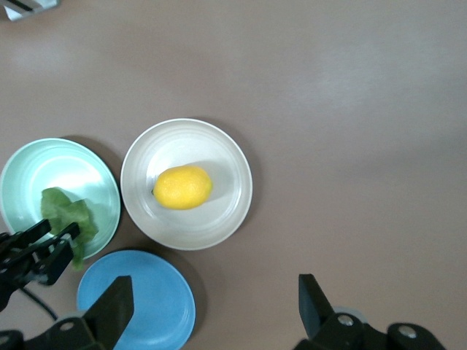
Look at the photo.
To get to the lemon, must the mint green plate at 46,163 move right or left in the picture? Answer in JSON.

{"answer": "right"}

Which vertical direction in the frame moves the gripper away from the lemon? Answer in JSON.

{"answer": "down"}

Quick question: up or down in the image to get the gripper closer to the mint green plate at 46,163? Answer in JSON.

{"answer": "up"}

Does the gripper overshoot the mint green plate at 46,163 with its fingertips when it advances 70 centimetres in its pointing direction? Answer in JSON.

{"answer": true}

